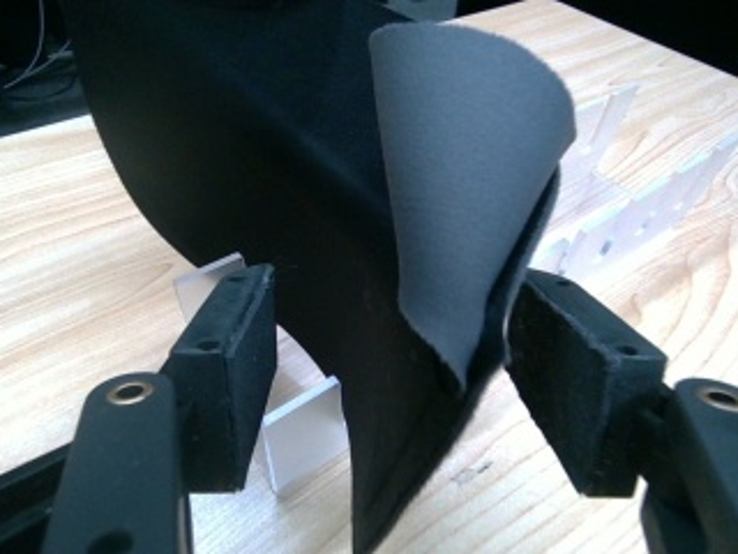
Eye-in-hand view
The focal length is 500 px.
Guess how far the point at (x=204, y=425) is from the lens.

around 2.9 inches

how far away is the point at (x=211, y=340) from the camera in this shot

around 2.9 inches

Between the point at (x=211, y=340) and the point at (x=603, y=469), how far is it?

around 2.5 inches

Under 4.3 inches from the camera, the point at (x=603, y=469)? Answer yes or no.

yes

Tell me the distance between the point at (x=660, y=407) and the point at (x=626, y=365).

around 0.4 inches

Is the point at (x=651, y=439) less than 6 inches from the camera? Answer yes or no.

yes

